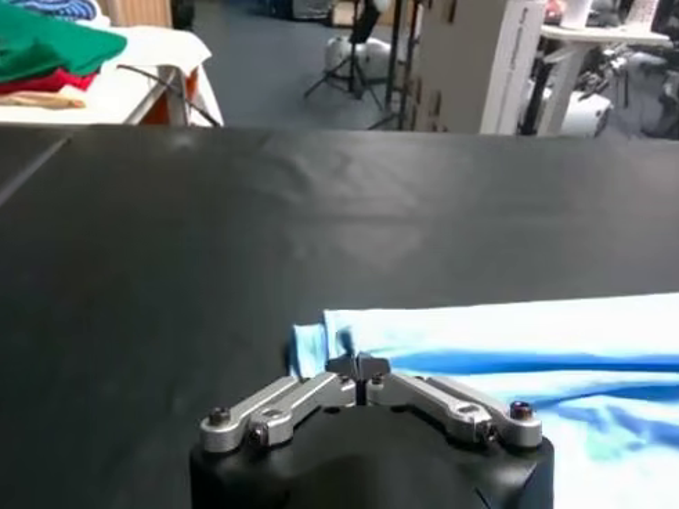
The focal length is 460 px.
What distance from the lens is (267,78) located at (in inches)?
140.55

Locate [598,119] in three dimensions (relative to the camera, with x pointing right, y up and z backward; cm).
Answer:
(156.2, 81.3, -272.6)

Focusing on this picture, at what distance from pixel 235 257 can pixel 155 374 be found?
0.366 ft

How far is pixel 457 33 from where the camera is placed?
1.414m

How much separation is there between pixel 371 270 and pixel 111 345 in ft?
0.585

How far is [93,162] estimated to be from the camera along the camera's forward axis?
44.8 cm

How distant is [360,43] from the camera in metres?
3.487

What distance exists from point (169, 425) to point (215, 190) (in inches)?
9.46

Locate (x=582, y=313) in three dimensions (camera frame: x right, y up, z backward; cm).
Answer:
(15.5, -3.7, -28.8)

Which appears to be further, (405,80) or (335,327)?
(405,80)

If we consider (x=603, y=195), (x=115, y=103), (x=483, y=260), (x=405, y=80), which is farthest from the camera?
(x=405, y=80)

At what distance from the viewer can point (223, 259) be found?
13.29 inches

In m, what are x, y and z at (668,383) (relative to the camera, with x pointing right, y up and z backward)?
(0.186, -0.073, -0.254)

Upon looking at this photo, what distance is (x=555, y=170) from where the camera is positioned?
49.5cm

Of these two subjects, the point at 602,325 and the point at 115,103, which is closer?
the point at 602,325

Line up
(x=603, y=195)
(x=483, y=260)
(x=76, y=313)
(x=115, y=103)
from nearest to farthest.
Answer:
(x=76, y=313), (x=483, y=260), (x=603, y=195), (x=115, y=103)

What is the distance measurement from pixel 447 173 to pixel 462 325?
24.0cm

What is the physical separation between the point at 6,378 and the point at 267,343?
0.142 meters

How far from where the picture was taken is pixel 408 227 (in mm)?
386

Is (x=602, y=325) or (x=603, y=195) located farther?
(x=603, y=195)

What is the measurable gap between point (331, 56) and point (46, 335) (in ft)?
12.640

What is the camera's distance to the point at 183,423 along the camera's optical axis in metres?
0.229

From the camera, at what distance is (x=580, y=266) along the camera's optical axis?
357mm
